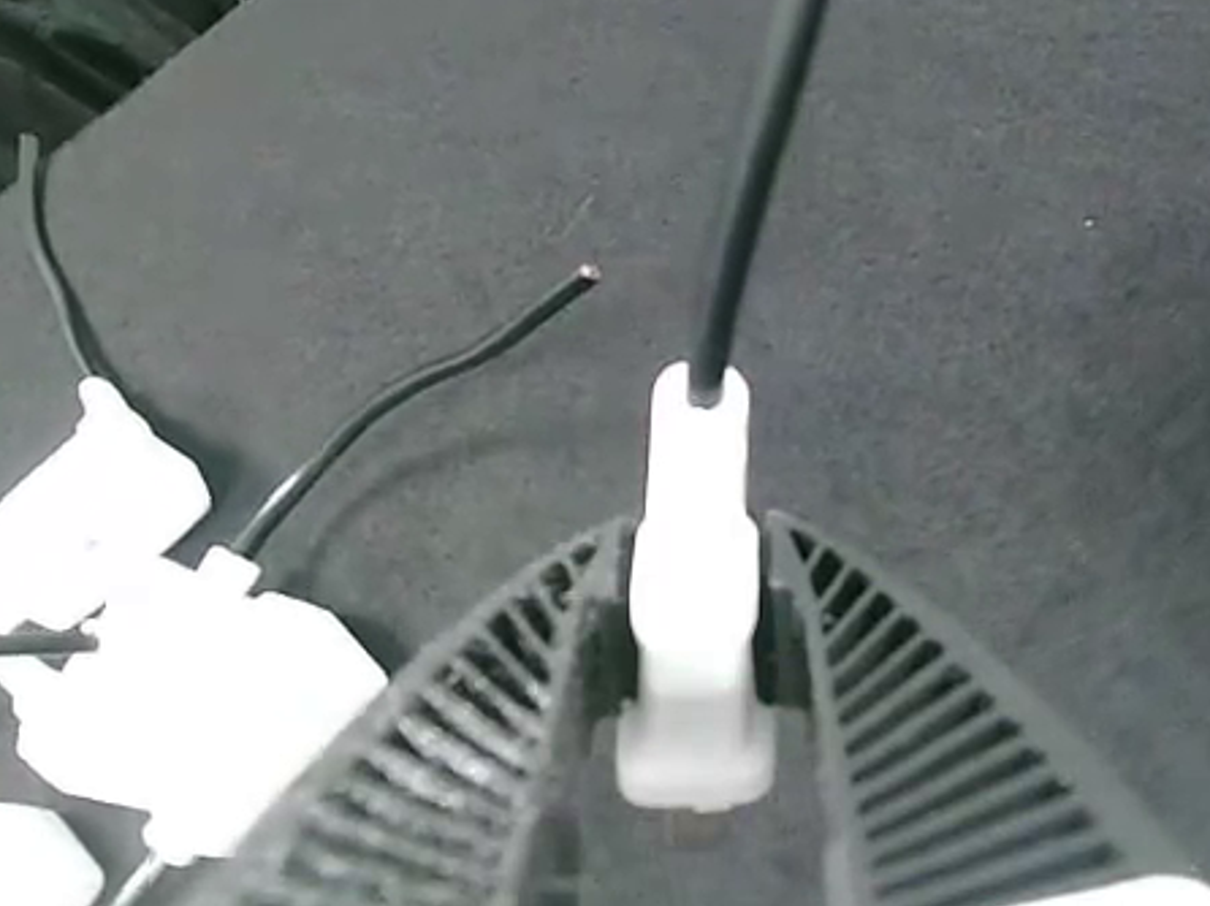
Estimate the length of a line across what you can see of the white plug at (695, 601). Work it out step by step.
Physical size ≈ 4.2 cm
Edge pixels: (695, 408), (695, 809)
Apparent size = 809 - 408 = 401 px
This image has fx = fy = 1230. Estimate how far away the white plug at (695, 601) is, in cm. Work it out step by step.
Depth = focal length × physical size / apparent size = 1230 × 4.2 / 401 = 12.9 cm
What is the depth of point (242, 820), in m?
0.244
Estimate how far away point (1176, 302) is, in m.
0.224
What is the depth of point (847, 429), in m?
0.240
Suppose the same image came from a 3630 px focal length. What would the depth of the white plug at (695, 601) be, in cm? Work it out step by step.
Depth = focal length × physical size / apparent size = 3630 × 4.2 / 401 = 38.0 cm
